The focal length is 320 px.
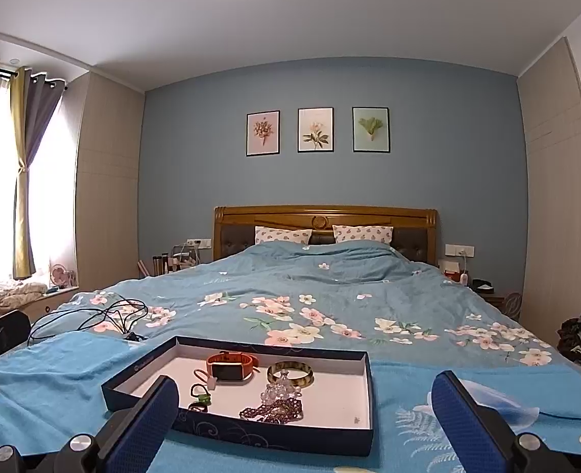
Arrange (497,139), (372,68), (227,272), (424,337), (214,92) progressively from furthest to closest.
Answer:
(214,92), (372,68), (497,139), (227,272), (424,337)

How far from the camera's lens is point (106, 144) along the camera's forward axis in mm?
2446

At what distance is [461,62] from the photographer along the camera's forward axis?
2.15m

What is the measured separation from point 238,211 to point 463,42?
2.33 m

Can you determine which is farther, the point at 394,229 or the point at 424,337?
the point at 394,229

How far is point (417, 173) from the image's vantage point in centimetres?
232.0

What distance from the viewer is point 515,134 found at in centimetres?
209.1

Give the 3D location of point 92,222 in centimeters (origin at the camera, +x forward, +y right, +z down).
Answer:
(232.7, -170.5, -18.9)

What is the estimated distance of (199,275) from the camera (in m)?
1.58

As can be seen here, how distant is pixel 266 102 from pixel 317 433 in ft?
8.97

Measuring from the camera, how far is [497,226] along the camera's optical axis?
2.17 metres

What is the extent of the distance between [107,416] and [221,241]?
2.38 metres

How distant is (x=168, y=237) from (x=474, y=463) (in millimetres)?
3042

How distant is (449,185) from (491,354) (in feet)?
6.41

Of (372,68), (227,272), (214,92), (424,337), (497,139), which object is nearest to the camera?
(424,337)

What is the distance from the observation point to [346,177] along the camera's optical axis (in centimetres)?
245.1

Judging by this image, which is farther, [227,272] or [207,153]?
[207,153]

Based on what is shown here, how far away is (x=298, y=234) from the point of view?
233.5 cm

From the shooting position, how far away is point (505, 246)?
84.79 inches

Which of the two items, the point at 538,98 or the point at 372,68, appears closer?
the point at 538,98

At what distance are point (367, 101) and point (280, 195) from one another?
3.549ft

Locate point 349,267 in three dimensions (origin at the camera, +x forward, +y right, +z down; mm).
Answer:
(1842, 351, 182)

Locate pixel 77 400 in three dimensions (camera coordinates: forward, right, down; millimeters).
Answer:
(283, -270, 187)
